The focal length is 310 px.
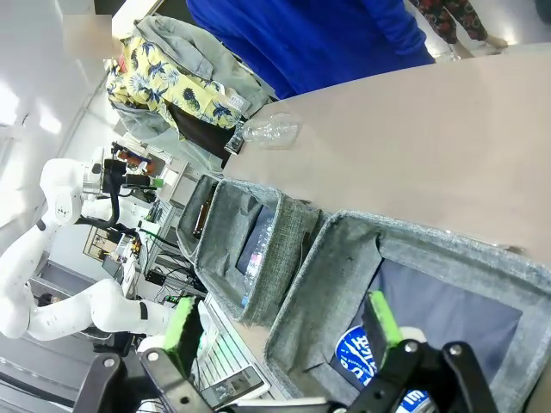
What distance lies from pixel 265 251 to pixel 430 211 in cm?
23.5

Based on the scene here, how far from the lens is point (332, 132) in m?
0.622

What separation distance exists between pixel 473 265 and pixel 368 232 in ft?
0.488

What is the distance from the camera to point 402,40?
0.603m

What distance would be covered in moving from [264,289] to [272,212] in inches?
9.78

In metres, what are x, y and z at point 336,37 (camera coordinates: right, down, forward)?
(0.141, -0.410, 0.634)

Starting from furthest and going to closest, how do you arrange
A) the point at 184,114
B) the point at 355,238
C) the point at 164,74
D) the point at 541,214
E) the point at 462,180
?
1. the point at 184,114
2. the point at 164,74
3. the point at 355,238
4. the point at 462,180
5. the point at 541,214

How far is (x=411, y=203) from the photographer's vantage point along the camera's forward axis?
1.274 feet

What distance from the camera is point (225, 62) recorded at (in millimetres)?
1063

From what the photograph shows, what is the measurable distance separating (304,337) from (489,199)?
29.0 cm

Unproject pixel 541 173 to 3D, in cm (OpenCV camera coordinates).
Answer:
(28.6, -4.3, 24.3)

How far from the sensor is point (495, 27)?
1.235m

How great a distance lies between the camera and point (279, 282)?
461mm

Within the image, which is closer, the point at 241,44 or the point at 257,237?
the point at 257,237

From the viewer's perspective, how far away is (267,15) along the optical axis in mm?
631

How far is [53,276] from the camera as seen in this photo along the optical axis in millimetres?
4823

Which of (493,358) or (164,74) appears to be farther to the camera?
(164,74)

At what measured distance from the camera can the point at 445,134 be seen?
0.378 metres

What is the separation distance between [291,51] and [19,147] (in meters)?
4.413

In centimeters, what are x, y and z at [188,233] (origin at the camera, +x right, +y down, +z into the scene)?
(-29.2, 6.9, 101.5)

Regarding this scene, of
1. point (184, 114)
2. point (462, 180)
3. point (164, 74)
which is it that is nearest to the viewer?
point (462, 180)

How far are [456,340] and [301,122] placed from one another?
628 millimetres
